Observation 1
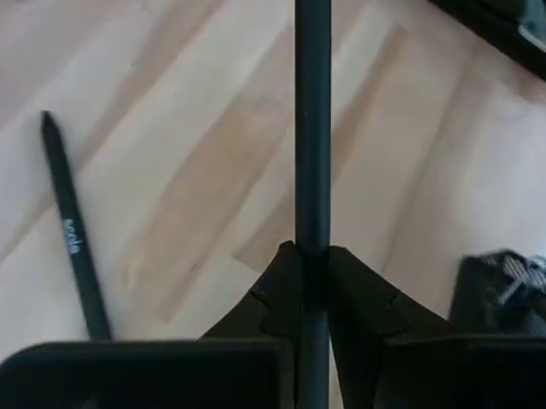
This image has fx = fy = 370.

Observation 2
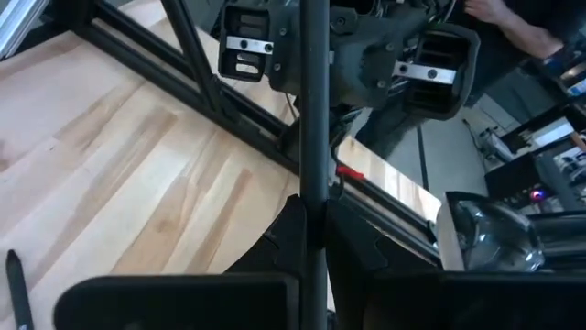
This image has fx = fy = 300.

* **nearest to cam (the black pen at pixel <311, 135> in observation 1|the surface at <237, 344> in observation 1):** surface at <237, 344> in observation 1
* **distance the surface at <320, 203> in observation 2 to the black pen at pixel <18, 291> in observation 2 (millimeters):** 289
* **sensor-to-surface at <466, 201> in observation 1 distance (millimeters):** 267
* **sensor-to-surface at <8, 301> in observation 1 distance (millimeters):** 183
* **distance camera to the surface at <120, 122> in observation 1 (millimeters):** 221
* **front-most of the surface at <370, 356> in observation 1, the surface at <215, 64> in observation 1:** surface at <370, 356> in observation 1
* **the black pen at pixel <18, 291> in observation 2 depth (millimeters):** 242
